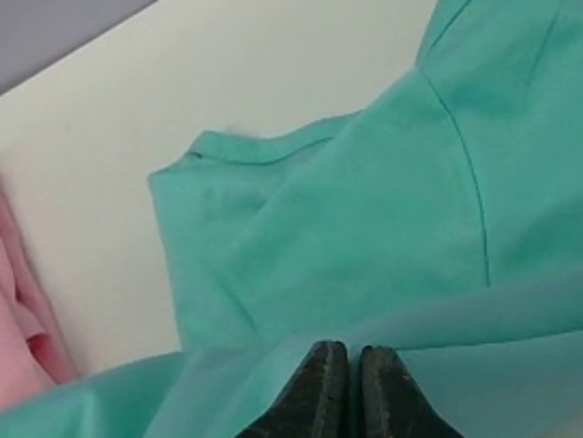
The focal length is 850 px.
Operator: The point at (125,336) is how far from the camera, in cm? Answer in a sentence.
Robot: Seen from the camera, the point at (125,336) lies at a depth of 46.0 centimeters.
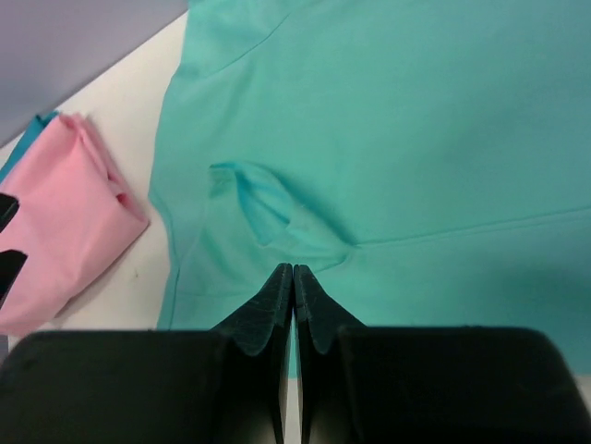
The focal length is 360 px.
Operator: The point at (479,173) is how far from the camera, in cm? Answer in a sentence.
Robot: Seen from the camera, the point at (479,173) lies at a depth of 26.3 centimeters.
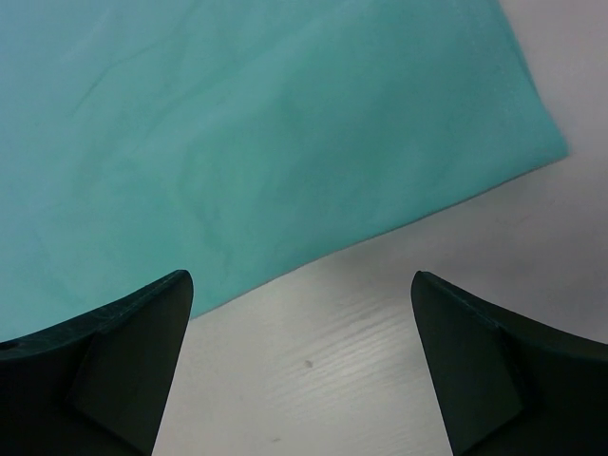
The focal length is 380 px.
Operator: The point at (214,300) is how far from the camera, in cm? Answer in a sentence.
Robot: Seen from the camera, the point at (214,300) lies at a depth of 24.1 centimeters.
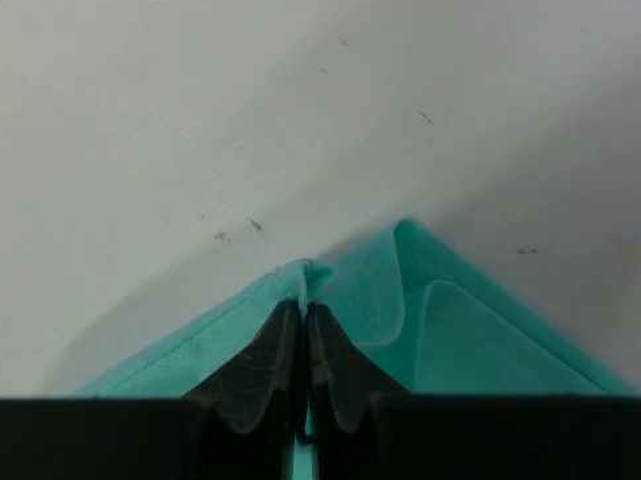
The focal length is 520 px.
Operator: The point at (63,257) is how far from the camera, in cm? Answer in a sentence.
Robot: Seen from the camera, the point at (63,257) lies at a depth of 23.5 centimeters.
